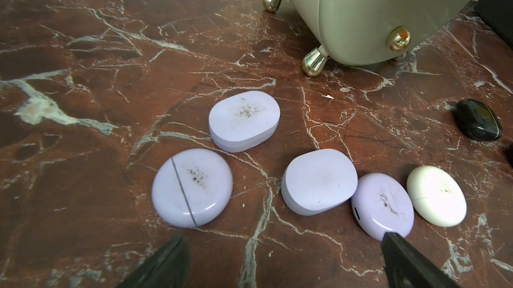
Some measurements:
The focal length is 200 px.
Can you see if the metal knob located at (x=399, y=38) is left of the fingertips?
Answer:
No.
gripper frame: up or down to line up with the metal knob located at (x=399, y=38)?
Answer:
Up.
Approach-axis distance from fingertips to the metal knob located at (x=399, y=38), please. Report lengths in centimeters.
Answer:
16.5 centimeters.
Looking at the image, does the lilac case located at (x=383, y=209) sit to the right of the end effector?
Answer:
Yes.
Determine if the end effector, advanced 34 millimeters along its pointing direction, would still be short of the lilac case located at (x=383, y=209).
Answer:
Yes.
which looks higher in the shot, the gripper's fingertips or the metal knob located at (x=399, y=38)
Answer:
The metal knob located at (x=399, y=38).
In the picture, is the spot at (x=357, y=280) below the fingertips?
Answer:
Yes.
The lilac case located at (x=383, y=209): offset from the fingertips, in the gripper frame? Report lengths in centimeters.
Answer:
Right 7.3 centimeters / down 3.3 centimeters / forward 4.7 centimeters.
